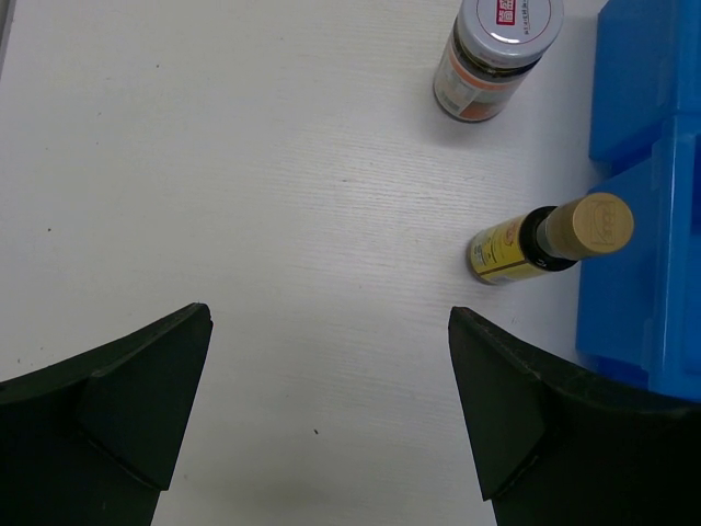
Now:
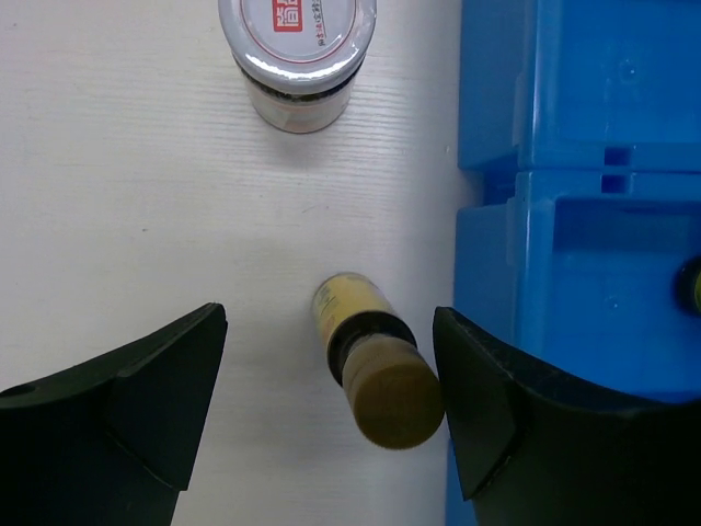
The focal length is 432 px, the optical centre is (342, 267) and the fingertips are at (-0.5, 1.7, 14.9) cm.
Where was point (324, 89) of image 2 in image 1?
[521, 65]
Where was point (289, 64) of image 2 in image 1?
[501, 43]
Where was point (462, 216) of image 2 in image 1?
[595, 191]
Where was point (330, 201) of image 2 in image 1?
[486, 174]
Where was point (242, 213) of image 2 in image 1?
[418, 176]
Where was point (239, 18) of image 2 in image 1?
[474, 11]
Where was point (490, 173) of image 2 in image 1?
[618, 160]
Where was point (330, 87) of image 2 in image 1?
[524, 64]
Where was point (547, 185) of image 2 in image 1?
[688, 125]
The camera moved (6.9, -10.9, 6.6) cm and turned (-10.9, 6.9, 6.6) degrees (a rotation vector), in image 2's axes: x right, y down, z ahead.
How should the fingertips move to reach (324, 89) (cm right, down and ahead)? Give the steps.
In image 1: (521, 65)
Lens distortion: small
Corrected for the turn = (521, 65) rotated by (10.9, -6.9, -6.6) degrees = (449, -54)
Disparity in y = -54 - 89 = -143 px
Pixels from centre = -54 - 267 = -321 px
Depth = (focal length * move down - pixels from centre * move ahead) / disparity = (432 * (-10.9) - (-321) * 6.6) / (-143) = (-4708.8 - (-2118.6)) / (-143) = -2590.2 / (-143) = 18.1 cm
Right of the camera = (x - centre x) * depth / focal length = (324 - 342) * 18.1 / 432 = -0.8 cm
Down from the camera = (y - centre y) * depth / focal length = (89 - 267) * 18.1 / 432 = -7.5 cm
Offset = (right, down, depth) - fingertips = (-0.8, -7.5, 18.1) - (-0.5, 1.7, 14.9) = (-0.3, -9.2, 3.2) cm
Between the fingers? no
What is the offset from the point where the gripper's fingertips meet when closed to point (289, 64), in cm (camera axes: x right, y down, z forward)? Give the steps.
In image 1: (501, 43)
Lens distortion: small
Corrected for the turn = (501, 43) rotated by (10.9, -6.9, -6.6) degrees = (427, -80)
Disparity in y = -80 - 64 = -144 px
Pixels from centre = -80 - 267 = -347 px
Depth = (focal length * move down - pixels from centre * move ahead) / disparity = (432 * (-10.9) - (-347) * 6.6) / (-144) = (-4708.8 - (-2290.2)) / (-144) = -2418.6 / (-144) = 16.8 cm
Right of the camera = (x - centre x) * depth / focal length = (289 - 342) * 16.8 / 432 = -2.1 cm
Down from the camera = (y - centre y) * depth / focal length = (64 - 267) * 16.8 / 432 = -7.9 cm
Offset = (right, down, depth) - fingertips = (-2.1, -7.9, 16.8) - (-0.5, 1.7, 14.9) = (-1.6, -9.6, 1.9) cm
Between the fingers? no
